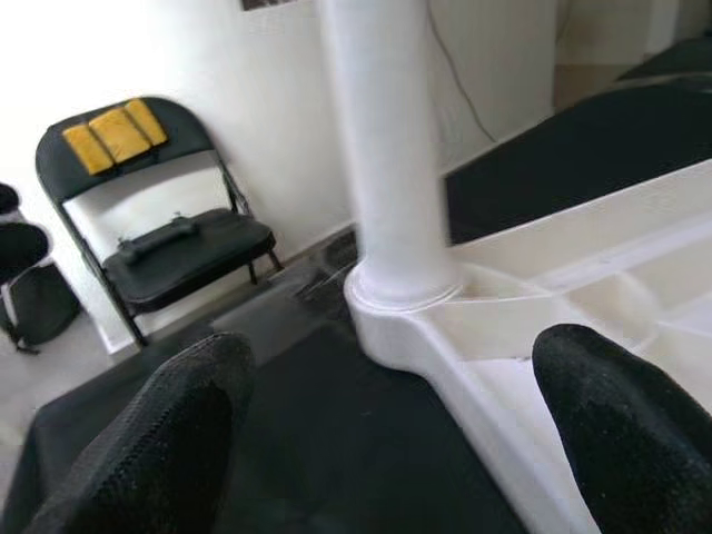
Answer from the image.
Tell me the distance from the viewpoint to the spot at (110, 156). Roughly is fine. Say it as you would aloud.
one hundred seventeen centimetres

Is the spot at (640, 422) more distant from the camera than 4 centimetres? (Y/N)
Y

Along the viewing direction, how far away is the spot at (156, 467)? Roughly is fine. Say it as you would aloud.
six centimetres

